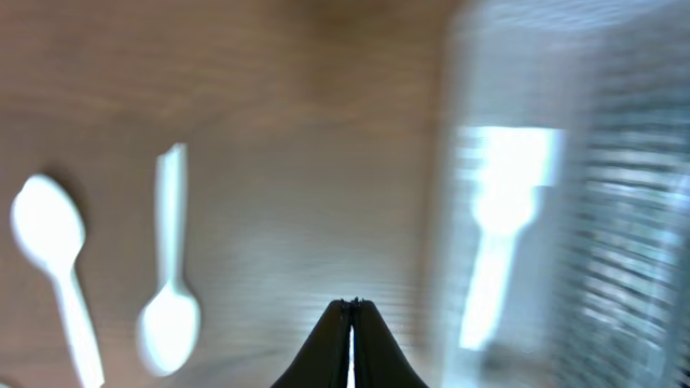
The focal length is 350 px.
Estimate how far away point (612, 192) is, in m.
0.253
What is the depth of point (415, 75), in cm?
26.0
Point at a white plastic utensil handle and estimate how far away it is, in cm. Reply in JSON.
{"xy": [80, 334], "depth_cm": 26.5}
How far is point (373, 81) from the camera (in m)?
0.258
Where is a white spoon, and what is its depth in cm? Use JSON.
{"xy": [44, 217], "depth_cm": 24.6}
